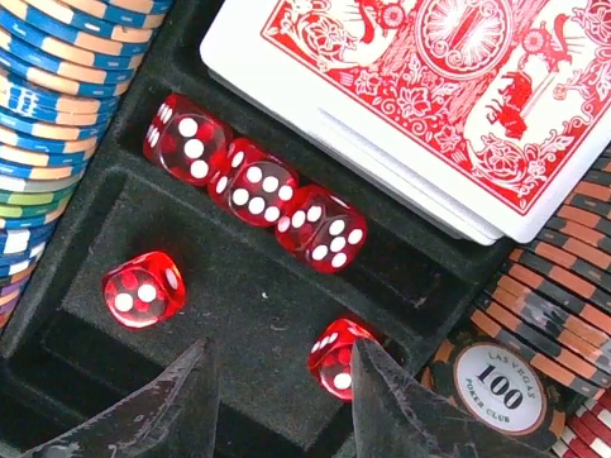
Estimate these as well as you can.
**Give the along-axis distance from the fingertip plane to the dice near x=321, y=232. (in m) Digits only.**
0.016

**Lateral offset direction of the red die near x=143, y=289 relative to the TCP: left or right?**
left

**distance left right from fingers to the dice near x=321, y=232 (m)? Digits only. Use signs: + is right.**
0.009

